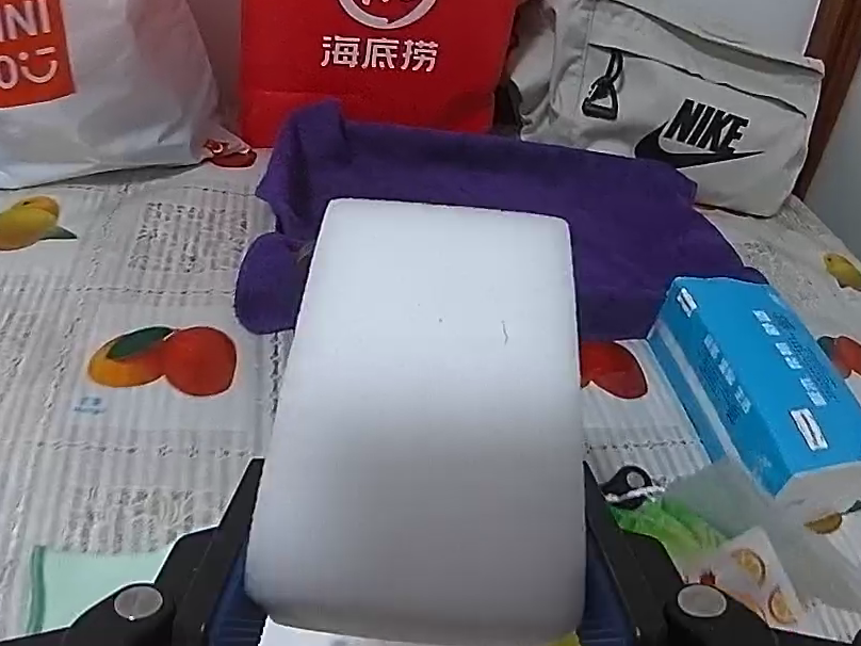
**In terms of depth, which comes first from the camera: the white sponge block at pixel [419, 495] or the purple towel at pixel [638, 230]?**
The white sponge block

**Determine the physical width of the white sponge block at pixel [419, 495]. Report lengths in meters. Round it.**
0.05 m

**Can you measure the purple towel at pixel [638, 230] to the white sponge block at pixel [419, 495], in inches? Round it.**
19 in

